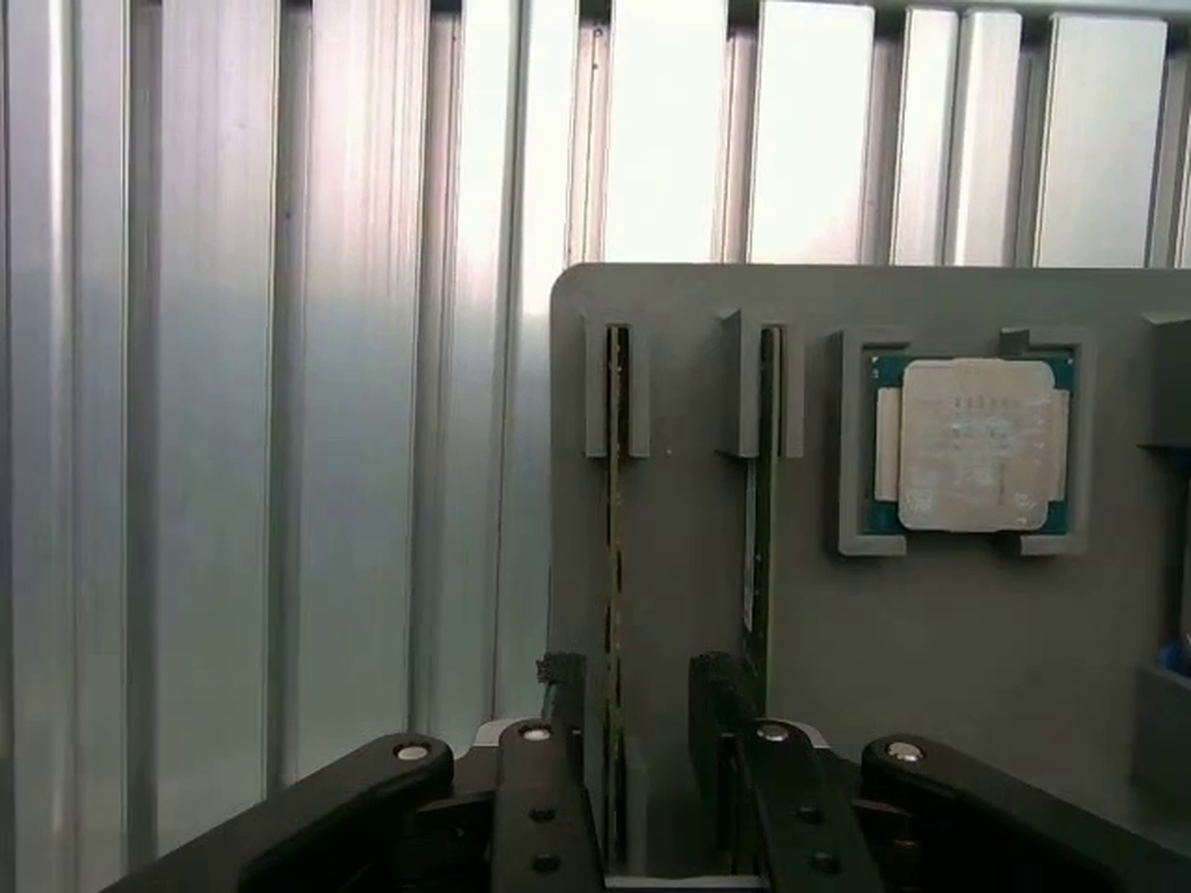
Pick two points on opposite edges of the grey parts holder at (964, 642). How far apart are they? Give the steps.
Real size ≈ 16.8 cm
Edges: (553, 568), (1169, 573)
Size in the image = √((1169 − 553)² + (573 − 568)²) = 616 px
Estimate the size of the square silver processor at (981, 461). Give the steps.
Real size ≈ 4.3 cm
Edges: (979, 530), (985, 359)
Size in the image = √((985 − 979)² + (530 − 359)²) = 171 px
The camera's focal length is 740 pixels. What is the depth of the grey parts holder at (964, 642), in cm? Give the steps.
Depth = focal length × real size ÷ size in the image = 740 × 16.8 ÷ 616 = 20.2 cm
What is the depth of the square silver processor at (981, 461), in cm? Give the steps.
Depth = focal length × real size ÷ size in the image = 740 × 4.3 ÷ 171 = 18.6 cm
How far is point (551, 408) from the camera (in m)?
0.20
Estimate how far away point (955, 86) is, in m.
0.20
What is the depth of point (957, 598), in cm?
19.7
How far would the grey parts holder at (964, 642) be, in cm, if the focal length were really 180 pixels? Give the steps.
Depth = focal length × real size ÷ size in the image = 180 × 16.8 ÷ 616 = 4.9 cm
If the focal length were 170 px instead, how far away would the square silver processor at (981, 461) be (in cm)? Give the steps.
Depth = focal length × real size ÷ size in the image = 170 × 4.3 ÷ 171 = 4.3 cm
